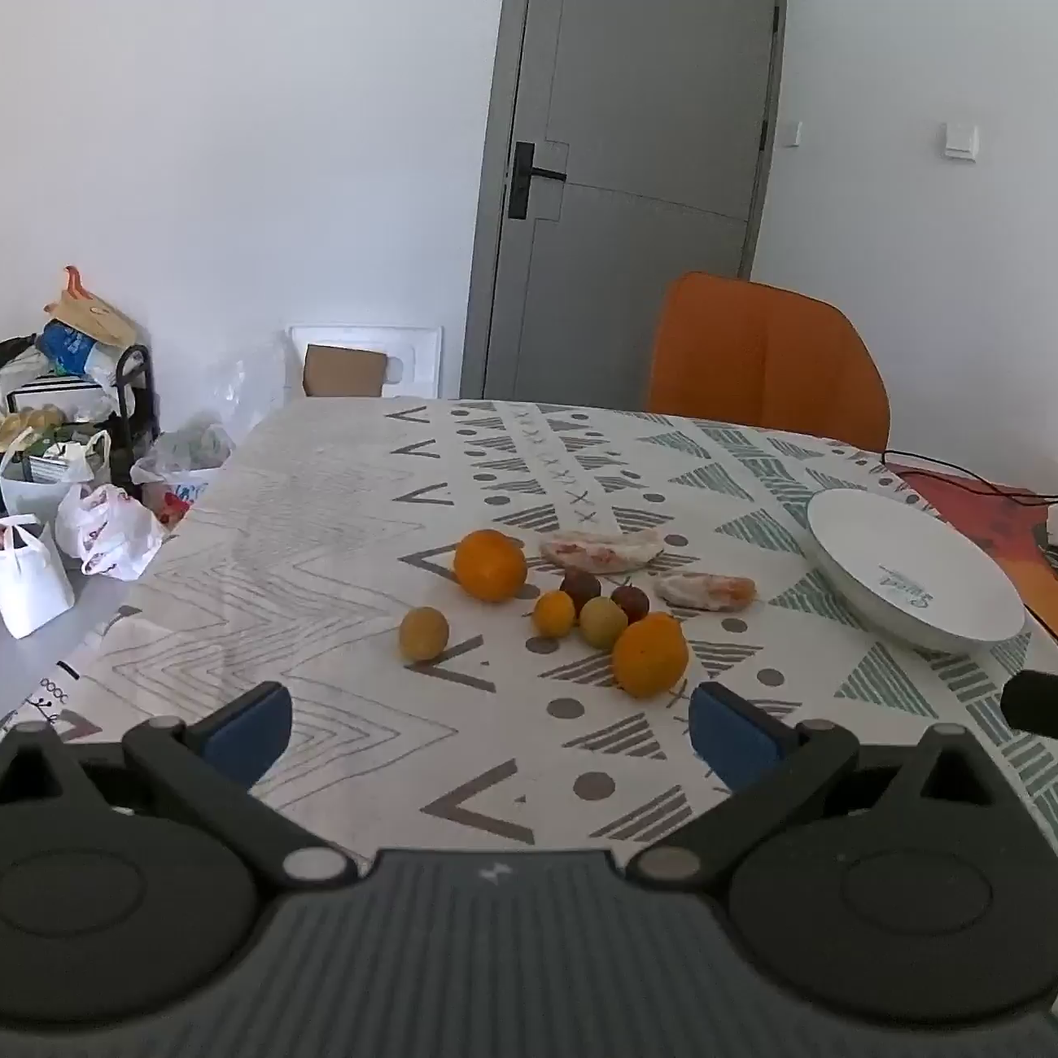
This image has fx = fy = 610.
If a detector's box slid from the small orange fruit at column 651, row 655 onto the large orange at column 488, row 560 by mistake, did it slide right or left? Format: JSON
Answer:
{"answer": "left"}
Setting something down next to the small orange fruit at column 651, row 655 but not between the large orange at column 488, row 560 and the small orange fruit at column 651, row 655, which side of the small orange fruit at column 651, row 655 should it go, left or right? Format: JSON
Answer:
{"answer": "right"}
